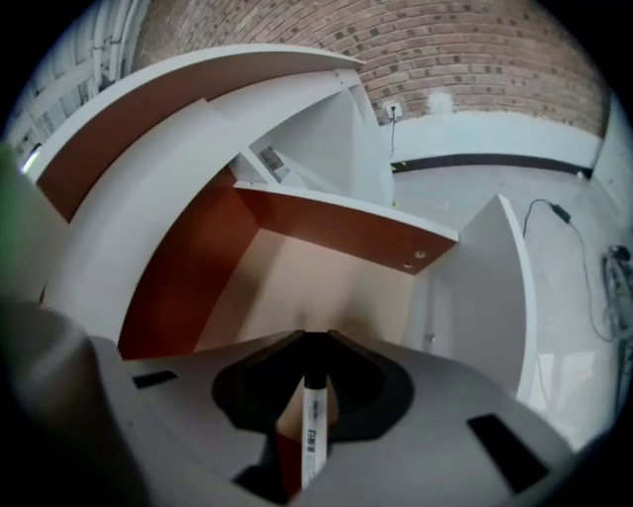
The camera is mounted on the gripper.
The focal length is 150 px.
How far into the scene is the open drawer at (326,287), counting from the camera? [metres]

Roughly 0.199 metres.

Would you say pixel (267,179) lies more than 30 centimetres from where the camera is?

No.

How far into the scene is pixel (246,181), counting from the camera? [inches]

Roughly 6.6 inches.

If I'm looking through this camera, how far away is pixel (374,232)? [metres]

Roughly 0.148 metres.

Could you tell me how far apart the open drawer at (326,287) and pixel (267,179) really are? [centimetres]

Roughly 15.7 centimetres.

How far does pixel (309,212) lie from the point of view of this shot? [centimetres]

Roughly 16.2 centimetres.

